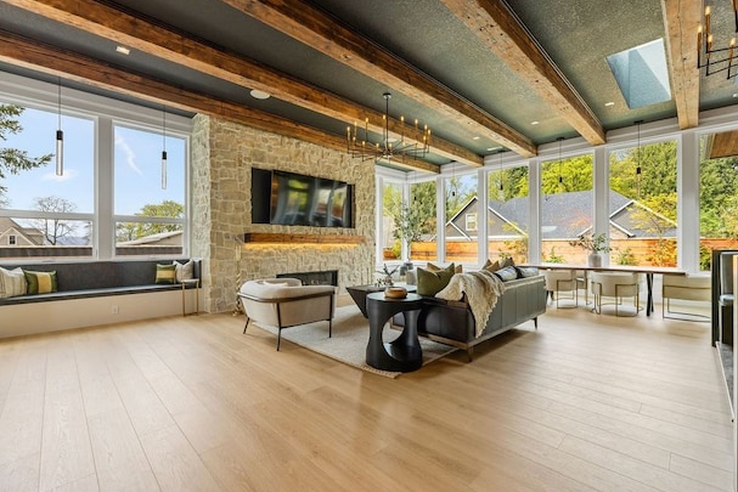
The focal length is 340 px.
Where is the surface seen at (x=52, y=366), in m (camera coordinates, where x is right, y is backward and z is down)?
(-3.04, -3.31, 1.16)

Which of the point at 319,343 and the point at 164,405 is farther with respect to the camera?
the point at 319,343

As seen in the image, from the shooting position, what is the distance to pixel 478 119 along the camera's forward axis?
224 inches

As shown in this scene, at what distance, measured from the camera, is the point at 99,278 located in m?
5.24

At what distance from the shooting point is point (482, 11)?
2.87 m

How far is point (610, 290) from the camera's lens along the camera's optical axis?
18.3 feet

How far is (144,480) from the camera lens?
5.77 feet

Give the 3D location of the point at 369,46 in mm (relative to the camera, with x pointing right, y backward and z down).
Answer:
(3, -3687, -2164)

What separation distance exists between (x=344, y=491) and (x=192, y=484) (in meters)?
0.76

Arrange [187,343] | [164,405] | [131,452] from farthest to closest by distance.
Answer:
1. [187,343]
2. [164,405]
3. [131,452]

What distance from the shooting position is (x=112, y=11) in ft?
10.4

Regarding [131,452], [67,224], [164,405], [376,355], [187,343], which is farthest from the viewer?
[67,224]

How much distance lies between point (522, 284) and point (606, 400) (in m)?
1.93

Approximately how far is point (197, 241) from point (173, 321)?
1.54 metres

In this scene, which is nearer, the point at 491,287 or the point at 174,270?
the point at 491,287

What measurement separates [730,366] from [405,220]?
768 centimetres

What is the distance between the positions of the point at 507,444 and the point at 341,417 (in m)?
1.07

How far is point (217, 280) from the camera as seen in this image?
583cm

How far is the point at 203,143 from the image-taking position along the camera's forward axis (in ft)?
19.1

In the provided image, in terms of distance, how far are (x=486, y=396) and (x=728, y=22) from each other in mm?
4467

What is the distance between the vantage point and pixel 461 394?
2.75 meters

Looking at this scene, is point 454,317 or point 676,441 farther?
point 454,317

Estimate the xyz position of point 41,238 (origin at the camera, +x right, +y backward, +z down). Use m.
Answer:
(-4.72, -4.96, -0.11)
